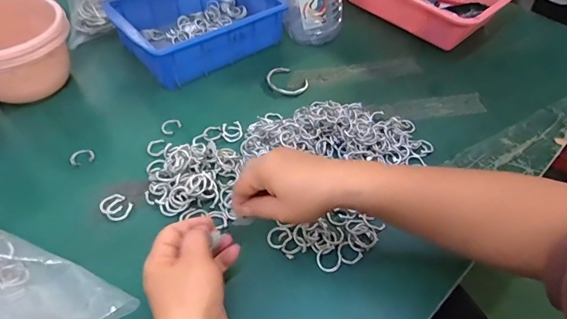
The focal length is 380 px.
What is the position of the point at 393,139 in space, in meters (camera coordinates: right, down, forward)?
(0.150, -0.027, 0.499)

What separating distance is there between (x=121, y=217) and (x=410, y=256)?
1.035 ft

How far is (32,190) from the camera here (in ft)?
1.48

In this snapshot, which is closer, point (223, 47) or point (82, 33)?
point (223, 47)

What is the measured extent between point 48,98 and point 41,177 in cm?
15.1

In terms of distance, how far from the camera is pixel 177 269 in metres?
0.30

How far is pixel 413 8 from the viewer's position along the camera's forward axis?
0.61 meters

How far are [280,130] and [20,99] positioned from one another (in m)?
0.35

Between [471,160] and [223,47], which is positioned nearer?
[471,160]

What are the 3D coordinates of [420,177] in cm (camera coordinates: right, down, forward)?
(11.9, 1.6, 32.0)

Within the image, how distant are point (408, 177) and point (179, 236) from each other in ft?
0.68

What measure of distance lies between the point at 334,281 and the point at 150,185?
0.770 feet

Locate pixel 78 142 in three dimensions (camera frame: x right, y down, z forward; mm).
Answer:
(-262, -22, 507)

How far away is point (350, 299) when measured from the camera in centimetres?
37.4

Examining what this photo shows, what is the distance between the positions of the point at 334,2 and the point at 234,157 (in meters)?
0.33

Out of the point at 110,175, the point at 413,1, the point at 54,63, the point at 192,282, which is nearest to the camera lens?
the point at 192,282

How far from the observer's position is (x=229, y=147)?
48.9 cm

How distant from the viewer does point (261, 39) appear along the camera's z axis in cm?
61.5

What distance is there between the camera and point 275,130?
477 mm

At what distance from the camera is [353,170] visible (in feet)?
1.06

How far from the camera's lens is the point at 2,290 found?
34.0 cm

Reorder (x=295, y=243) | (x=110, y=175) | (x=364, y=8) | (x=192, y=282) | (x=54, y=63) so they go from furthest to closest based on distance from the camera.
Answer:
(x=364, y=8)
(x=54, y=63)
(x=110, y=175)
(x=295, y=243)
(x=192, y=282)

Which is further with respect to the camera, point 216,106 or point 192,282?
point 216,106
